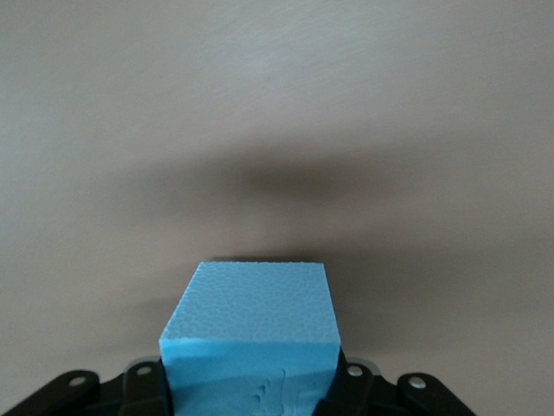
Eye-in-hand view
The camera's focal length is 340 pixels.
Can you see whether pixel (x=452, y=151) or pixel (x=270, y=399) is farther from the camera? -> pixel (x=452, y=151)
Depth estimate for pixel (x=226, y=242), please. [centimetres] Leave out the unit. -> 17.0
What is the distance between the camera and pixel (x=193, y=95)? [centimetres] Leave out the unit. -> 14.9
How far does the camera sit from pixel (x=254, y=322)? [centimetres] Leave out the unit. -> 11.9
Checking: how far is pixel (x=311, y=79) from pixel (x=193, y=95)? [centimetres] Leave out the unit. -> 5.3
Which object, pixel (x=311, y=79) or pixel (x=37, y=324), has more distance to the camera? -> pixel (x=37, y=324)
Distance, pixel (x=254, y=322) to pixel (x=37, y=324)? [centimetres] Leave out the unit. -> 15.1
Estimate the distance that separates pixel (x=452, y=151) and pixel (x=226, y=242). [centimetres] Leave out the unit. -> 11.5
